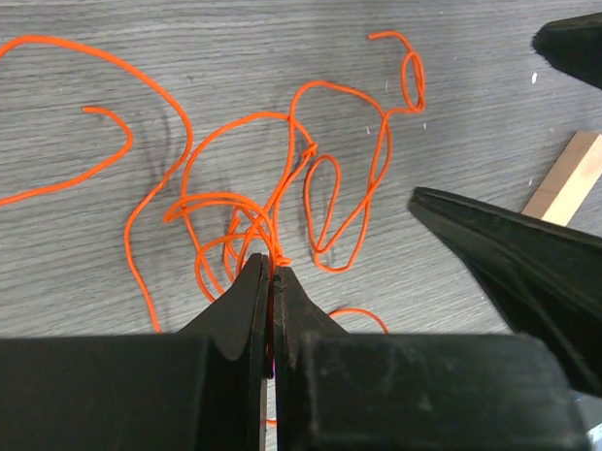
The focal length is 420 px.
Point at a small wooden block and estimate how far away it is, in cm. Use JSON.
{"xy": [569, 177], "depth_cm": 25.1}
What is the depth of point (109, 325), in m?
0.176
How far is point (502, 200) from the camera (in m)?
0.253
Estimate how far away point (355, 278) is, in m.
0.222
